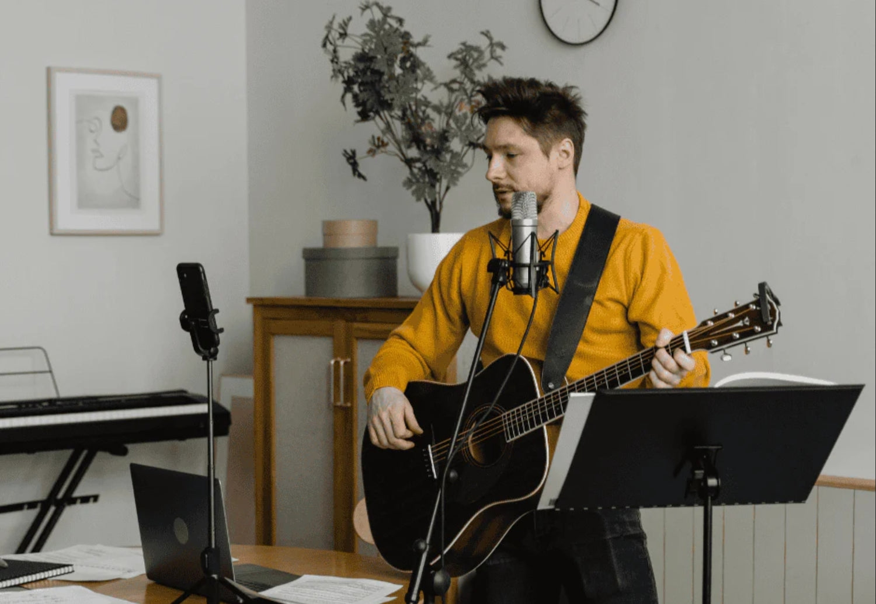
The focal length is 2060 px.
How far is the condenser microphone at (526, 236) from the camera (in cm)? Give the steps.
Edges: (523, 191), (525, 293)
True size parallel to the image plane ≈ 17.6 cm
Size in the image = √((525 - 523)² + (293 - 191)²) = 102 px
Distance = focal length · true size / size in the image = 2060 · 17.6 / 102 = 355.5 cm
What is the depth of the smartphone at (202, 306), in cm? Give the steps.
Edges: (184, 262), (210, 360)
True size parallel to the image plane ≈ 17.5 cm
Size in the image = √((210 - 184)² + (360 - 262)²) = 101 px
Distance = focal length · true size / size in the image = 2060 · 17.5 / 101 = 356.9 cm
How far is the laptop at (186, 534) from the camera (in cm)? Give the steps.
Edges: (146, 576), (297, 576)
True size parallel to the image plane ≈ 28.4 cm
Size in the image = 297 - 146 = 151 px
Distance = focal length · true size / size in the image = 2060 · 28.4 / 151 = 387.4 cm
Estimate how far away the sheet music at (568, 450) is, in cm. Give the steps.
Edges: (582, 392), (549, 509)
True size parallel to the image plane ≈ 20.3 cm
Size in the image = √((582 - 549)² + (509 - 392)²) = 122 px
Distance = focal length · true size / size in the image = 2060 · 20.3 / 122 = 342.8 cm
